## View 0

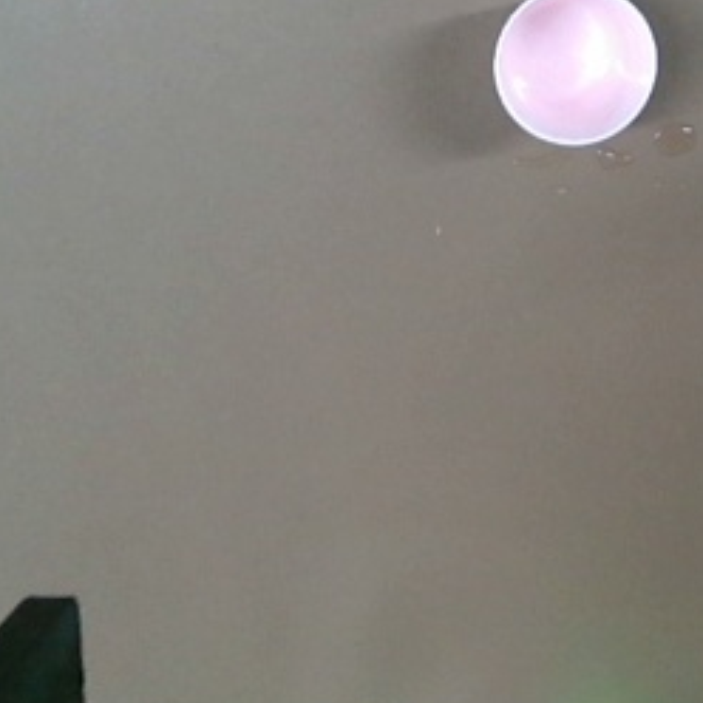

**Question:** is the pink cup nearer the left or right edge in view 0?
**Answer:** right

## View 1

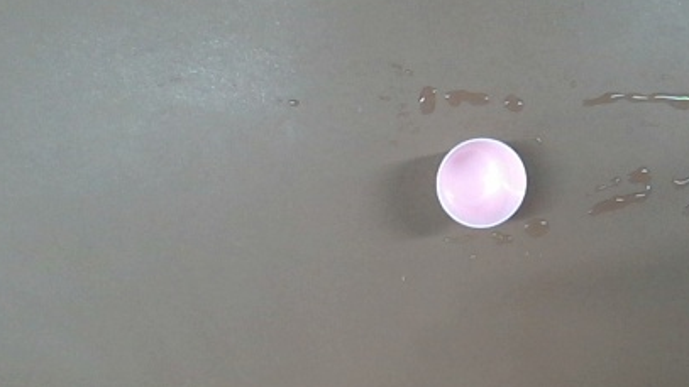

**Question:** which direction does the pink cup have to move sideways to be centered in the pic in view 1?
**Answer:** left

